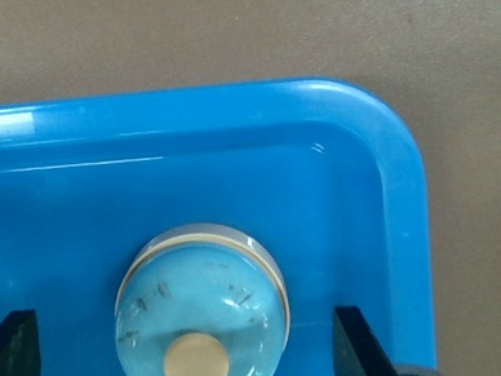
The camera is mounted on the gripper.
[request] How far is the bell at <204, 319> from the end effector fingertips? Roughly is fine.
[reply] Approximately 1 centimeter.
